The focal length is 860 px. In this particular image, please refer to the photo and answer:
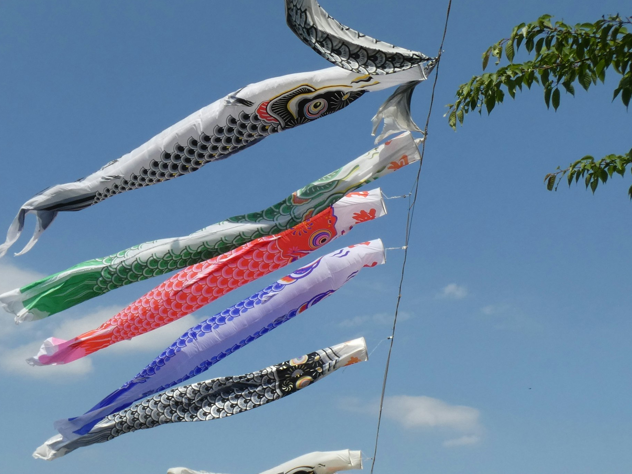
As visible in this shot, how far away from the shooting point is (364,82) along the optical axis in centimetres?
802

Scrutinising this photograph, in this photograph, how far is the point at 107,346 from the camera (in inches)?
400

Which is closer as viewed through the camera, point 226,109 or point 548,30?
point 548,30

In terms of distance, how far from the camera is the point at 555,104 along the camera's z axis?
18.9ft

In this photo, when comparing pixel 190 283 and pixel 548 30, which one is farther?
pixel 190 283

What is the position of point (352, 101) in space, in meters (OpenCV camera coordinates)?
(0.33, -1.29, 8.40)

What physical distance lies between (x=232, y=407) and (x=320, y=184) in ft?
10.4

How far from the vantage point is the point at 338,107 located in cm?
841

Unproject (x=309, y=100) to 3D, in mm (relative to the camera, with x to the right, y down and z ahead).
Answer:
(-76, -1301, 8356)

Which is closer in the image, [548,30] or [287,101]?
[548,30]

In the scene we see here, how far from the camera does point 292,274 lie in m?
10.2

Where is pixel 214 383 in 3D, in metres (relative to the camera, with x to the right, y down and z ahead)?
(-1.27, 1.82, 10.53)

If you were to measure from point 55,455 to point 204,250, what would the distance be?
353 cm

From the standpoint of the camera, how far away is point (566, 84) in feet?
18.9

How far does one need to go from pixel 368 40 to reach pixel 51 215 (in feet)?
13.1

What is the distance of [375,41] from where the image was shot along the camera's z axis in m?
7.75

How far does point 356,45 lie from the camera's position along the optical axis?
7631 millimetres

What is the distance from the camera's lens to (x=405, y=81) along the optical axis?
789 cm

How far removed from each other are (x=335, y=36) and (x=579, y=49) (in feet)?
8.12

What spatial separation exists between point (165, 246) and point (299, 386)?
2.56 meters

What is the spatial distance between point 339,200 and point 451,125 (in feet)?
10.9
